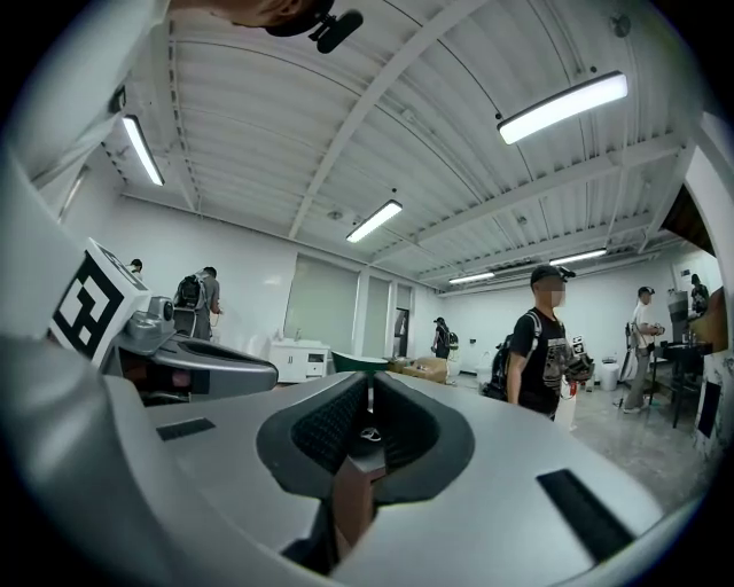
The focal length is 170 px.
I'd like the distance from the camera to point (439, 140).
Around 128.8 cm.

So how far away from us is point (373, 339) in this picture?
Somewhere near 417.2 cm.

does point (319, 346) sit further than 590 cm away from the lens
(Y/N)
N.

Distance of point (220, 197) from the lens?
Estimated at 219.3 cm.

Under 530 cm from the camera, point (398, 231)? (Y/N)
Y.

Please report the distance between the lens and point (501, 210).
176.7 cm or so.

